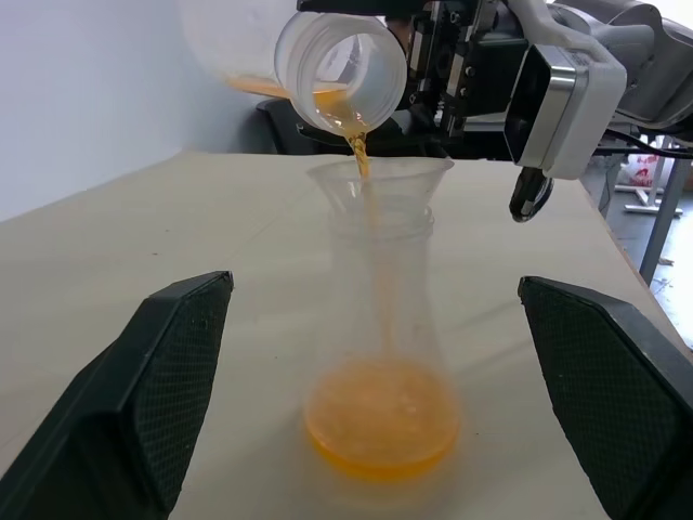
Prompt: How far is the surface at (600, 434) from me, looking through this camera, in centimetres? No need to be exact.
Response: It's roughly 7 centimetres from the lens.

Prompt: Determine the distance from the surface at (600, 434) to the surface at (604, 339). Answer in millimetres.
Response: Somewhere around 16 millimetres.

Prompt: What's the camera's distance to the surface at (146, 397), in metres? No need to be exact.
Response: I'd estimate 0.06 metres.

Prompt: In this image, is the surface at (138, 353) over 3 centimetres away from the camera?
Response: Yes.

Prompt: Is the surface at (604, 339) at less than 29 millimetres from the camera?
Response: No.

